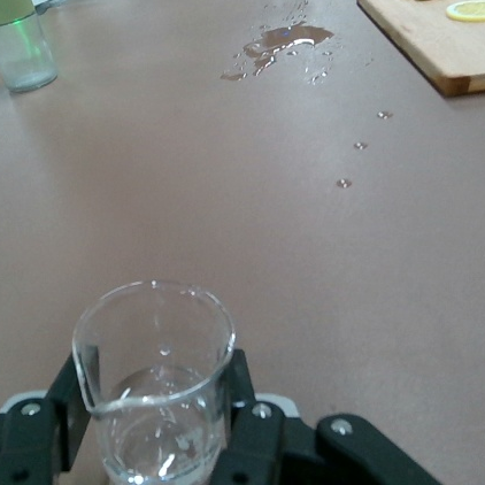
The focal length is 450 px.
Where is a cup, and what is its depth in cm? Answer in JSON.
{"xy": [153, 346], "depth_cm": 17.3}
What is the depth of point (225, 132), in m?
0.381
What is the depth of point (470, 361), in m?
0.183
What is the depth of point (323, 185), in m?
0.298
